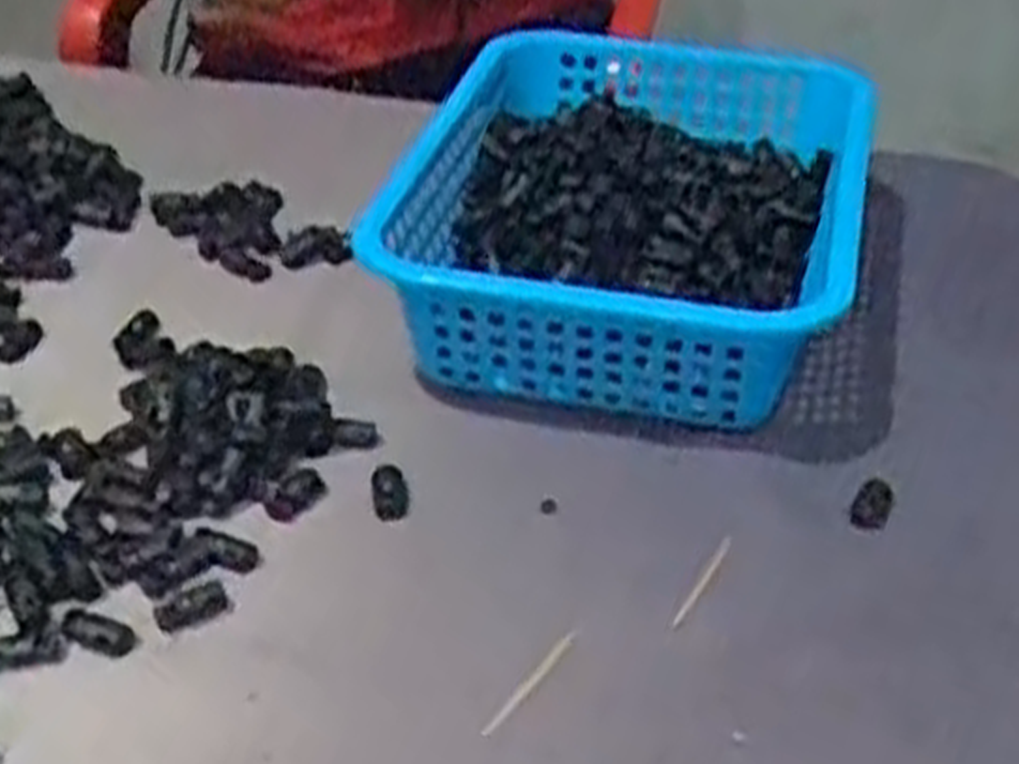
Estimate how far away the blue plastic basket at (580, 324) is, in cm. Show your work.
Endpoints: (351, 240), (863, 240)
Real span ~ 26.3 cm
Apparent span = 863 - 351 = 512 px
Focal length ~ 1460 px
Depth = focal length * real span / apparent span = 1460 * 26.3 / 512 = 75.0 cm
